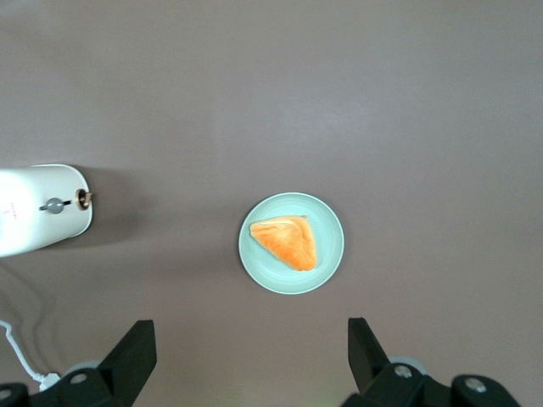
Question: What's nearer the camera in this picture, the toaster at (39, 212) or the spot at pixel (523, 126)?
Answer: the toaster at (39, 212)

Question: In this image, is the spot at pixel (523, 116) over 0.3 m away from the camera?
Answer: yes

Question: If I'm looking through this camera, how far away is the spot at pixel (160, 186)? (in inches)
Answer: 24.5 in

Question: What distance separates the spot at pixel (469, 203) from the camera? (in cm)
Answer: 64.8 cm

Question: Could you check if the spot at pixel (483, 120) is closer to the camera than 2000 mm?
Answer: yes

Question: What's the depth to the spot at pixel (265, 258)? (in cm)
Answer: 63.6 cm

